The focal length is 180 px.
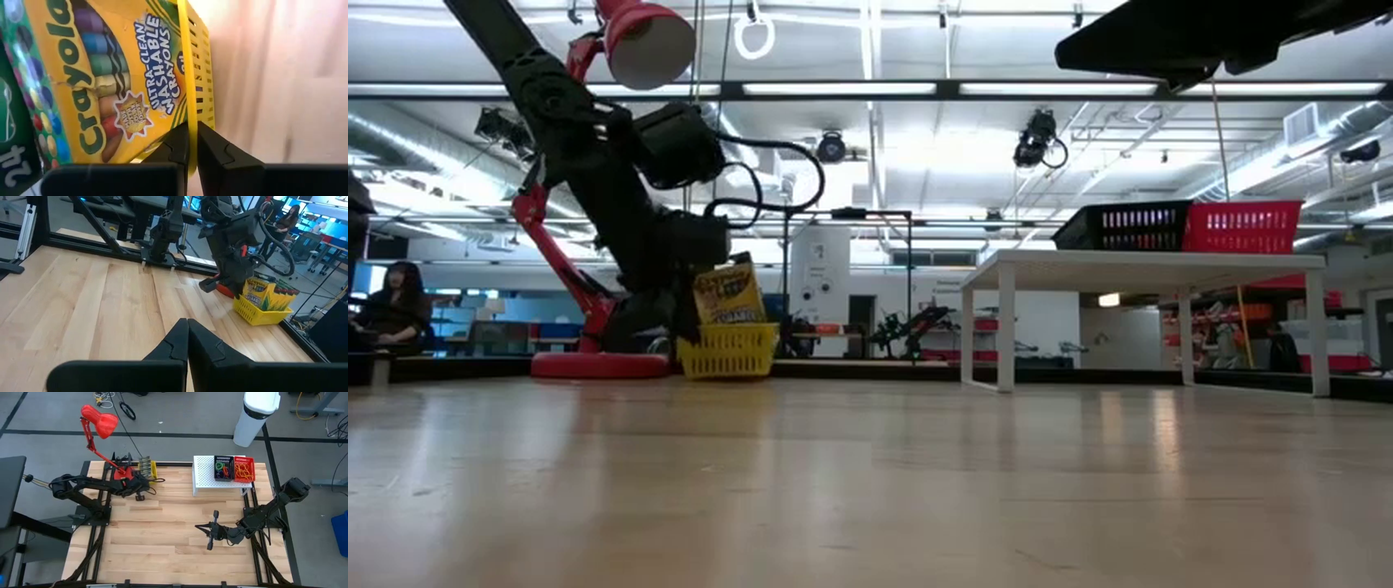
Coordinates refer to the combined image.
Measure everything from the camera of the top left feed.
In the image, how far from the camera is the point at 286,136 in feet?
0.394

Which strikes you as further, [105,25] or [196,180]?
[196,180]

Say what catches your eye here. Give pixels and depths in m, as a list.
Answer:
- yellow basket (200, 81): 0.112 m

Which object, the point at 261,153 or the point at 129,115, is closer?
the point at 129,115

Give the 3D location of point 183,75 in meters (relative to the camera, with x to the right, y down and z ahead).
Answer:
(0.005, -0.015, 0.106)

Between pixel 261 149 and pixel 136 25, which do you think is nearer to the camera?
pixel 136 25

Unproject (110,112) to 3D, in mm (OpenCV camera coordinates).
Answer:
(-27, 6, 73)

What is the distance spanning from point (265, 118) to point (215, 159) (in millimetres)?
84

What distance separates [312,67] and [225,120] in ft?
0.229

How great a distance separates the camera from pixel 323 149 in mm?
108

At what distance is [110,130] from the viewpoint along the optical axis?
0.072 meters

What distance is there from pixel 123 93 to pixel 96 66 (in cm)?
1.6

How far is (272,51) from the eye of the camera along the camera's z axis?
12.7 cm

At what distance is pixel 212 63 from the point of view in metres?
0.157

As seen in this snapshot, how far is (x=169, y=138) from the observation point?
8.1 centimetres

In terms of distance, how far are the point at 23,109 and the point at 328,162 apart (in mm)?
158

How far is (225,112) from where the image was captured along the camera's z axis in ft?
0.486

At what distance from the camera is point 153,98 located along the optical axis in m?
0.091
